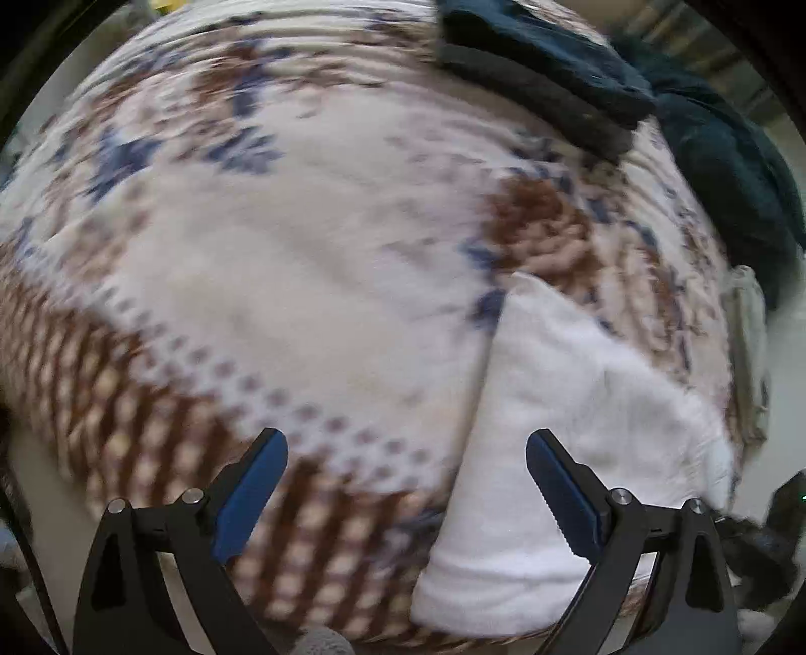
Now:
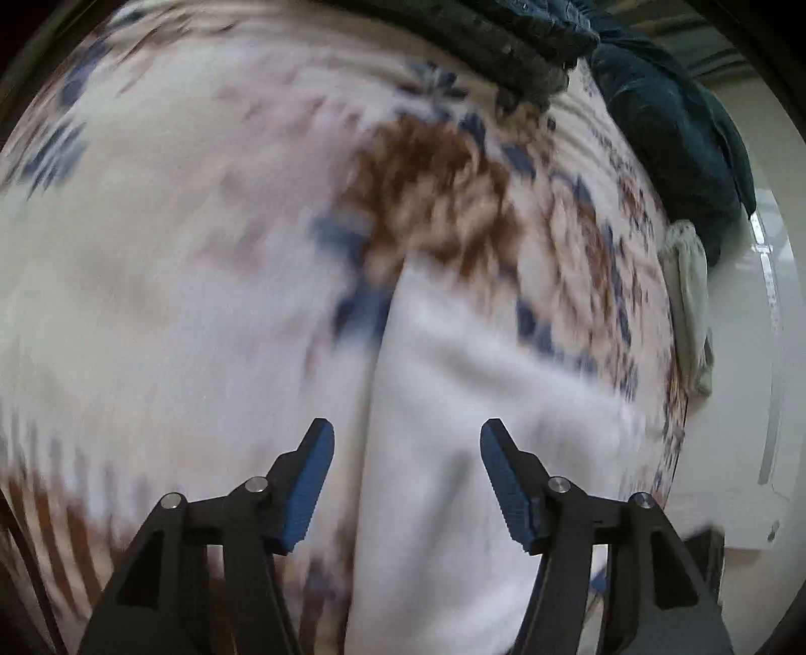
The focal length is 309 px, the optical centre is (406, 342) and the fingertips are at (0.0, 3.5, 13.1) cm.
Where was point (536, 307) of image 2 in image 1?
[613, 324]
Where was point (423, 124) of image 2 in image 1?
[530, 181]
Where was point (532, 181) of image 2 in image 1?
[609, 227]
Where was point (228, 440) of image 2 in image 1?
[398, 381]
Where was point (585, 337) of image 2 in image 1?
[650, 356]
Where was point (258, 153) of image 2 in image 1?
[422, 189]
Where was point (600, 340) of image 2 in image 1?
[664, 360]
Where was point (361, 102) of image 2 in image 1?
[488, 160]
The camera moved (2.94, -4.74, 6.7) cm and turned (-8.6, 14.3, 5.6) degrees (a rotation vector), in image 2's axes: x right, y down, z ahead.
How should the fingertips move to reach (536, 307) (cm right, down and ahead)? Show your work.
Match in image 1: (613, 324)
Lens distortion: too large to triangulate
Estimated depth ≈ 23.3 cm
Right of the camera ≈ 10.5 cm
Down from the camera ≈ -2.8 cm
From the fingertips = (right, down, depth) - fingertips = (10.5, -2.8, 23.3) - (0.0, 3.5, 13.1) = (10.5, -6.3, 10.2) cm
Between the fingers? no
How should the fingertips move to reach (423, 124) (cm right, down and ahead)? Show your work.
Match in image 1: (530, 181)
Lens distortion: too large to triangulate
Estimated depth ≈ 19.3 cm
Right of the camera ≈ 1.3 cm
Down from the camera ≈ -16.7 cm
From the fingertips = (right, down, depth) - fingertips = (1.3, -16.7, 19.3) - (0.0, 3.5, 13.1) = (1.3, -20.2, 6.2) cm
Between the fingers? no
